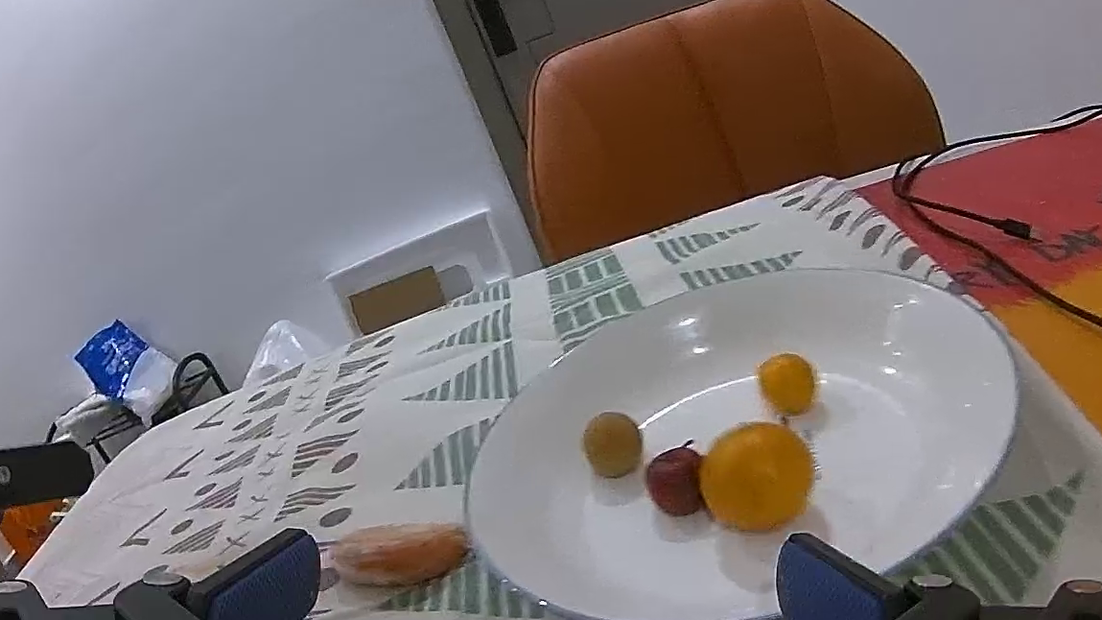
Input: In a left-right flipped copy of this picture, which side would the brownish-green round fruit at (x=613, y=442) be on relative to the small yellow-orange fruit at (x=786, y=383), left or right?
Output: right
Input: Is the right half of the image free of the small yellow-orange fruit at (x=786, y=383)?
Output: no
